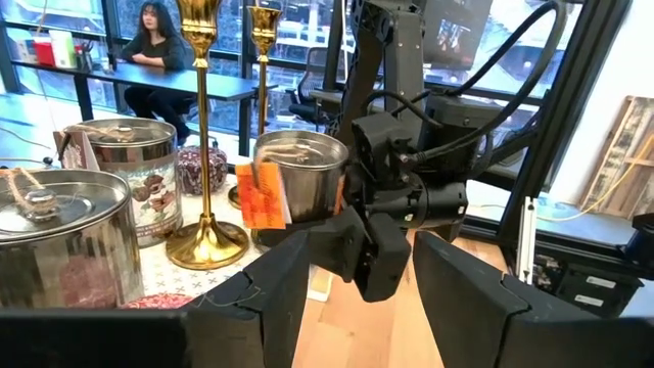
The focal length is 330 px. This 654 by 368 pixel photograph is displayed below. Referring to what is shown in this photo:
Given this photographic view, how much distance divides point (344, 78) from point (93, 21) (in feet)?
12.258

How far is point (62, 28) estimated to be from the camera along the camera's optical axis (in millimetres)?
3577

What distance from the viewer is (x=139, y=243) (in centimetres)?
27.2

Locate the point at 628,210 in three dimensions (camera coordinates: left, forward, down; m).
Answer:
(-2.672, 2.926, 0.202)

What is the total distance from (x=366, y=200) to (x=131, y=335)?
0.266m

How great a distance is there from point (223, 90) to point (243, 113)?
0.264m

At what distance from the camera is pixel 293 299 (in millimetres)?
81

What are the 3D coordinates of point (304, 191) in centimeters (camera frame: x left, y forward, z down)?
(2.0, 25.1, 0.3)

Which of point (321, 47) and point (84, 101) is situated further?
point (321, 47)

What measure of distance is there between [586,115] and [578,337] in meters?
3.731

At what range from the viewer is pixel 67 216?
0.159m

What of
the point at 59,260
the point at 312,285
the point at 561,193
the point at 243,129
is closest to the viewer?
the point at 59,260

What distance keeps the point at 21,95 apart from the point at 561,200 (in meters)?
6.036

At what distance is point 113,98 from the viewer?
3.326 m

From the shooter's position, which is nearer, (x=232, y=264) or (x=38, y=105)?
(x=232, y=264)

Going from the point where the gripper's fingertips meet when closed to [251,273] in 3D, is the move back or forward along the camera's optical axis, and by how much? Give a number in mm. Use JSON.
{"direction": "back", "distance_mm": 36}

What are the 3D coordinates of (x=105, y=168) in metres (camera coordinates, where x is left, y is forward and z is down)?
(0.162, 0.237, -0.014)

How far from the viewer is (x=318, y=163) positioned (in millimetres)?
261

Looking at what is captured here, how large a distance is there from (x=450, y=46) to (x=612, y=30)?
2.304ft

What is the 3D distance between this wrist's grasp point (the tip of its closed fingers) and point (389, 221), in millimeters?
153

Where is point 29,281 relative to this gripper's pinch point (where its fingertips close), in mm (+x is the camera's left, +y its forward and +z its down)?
(138, 30, 21)

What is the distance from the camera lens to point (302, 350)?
38.5 cm

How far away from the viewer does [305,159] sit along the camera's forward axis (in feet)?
0.856

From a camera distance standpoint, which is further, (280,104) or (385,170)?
(280,104)

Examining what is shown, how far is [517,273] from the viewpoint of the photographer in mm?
566

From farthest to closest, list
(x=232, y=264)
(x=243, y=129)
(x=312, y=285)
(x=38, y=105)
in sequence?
1. (x=38, y=105)
2. (x=243, y=129)
3. (x=312, y=285)
4. (x=232, y=264)

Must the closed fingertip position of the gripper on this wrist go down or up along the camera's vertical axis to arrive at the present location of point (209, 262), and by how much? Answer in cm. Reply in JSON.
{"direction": "down", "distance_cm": 4.2}
